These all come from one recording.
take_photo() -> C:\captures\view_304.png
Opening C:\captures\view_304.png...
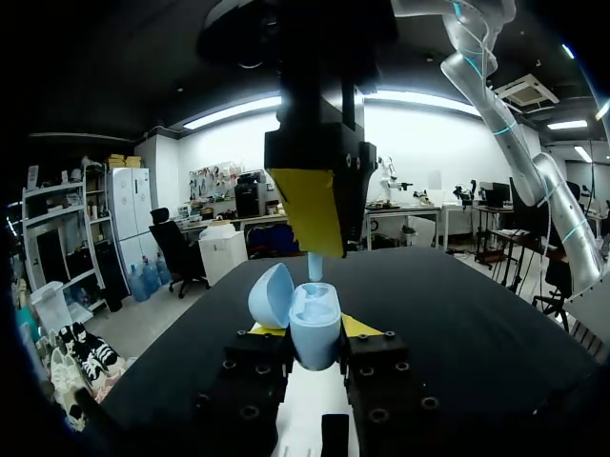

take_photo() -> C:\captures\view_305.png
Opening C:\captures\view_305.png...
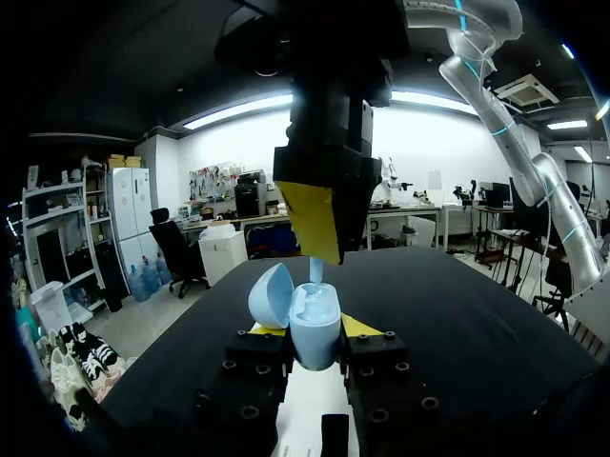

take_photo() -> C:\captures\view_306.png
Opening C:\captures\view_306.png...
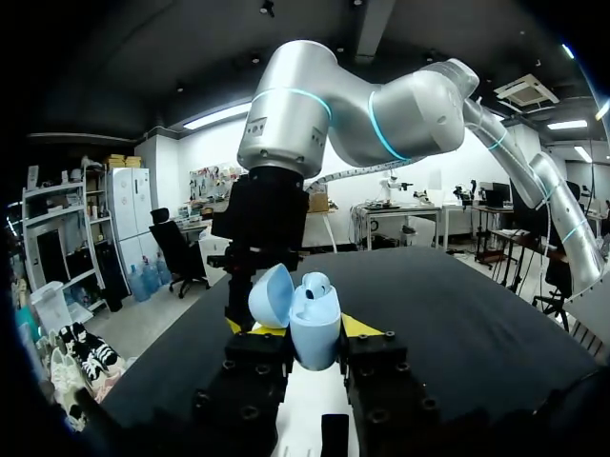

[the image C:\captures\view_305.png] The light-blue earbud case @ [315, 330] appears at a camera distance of 0.08 meters.
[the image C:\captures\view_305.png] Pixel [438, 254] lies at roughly 0.56 meters from the camera.
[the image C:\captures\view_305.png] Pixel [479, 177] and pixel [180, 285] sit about 5.27 meters from each other.
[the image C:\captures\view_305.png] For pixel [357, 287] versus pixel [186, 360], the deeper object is pixel [357, 287].
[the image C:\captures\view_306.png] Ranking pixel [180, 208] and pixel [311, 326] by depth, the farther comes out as pixel [180, 208].
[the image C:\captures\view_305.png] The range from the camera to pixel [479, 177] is 2.70 meters.
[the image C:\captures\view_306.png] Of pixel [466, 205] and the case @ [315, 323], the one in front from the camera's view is the case @ [315, 323].
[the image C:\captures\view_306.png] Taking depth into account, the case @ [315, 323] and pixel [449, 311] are 0.31 meters apart.
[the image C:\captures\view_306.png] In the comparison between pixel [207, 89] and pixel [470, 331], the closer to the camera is pixel [470, 331].
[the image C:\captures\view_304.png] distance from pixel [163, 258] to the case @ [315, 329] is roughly 3.34 meters
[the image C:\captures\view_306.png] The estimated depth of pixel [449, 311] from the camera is 0.28 meters.
